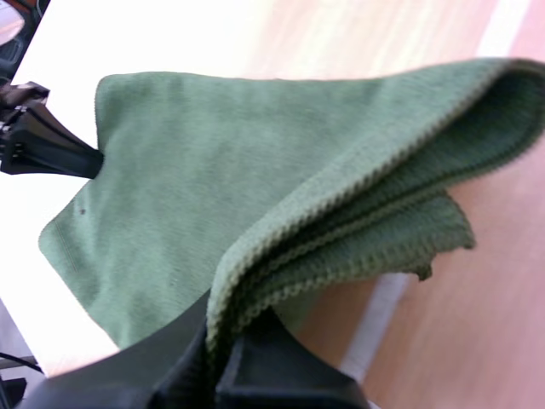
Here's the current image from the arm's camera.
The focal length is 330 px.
Is the spot at pixel (80, 38) in excess of 0.2 metres from the lens?
1) Yes
2) No
Answer: 1
Which is further into the scene, the spot at pixel (175, 204) or the spot at pixel (469, 372)?
1) the spot at pixel (469, 372)
2) the spot at pixel (175, 204)
Answer: 2
quick check: the spot at pixel (513, 353) or the spot at pixel (203, 250) closer to cam?
1) the spot at pixel (203, 250)
2) the spot at pixel (513, 353)
Answer: 2
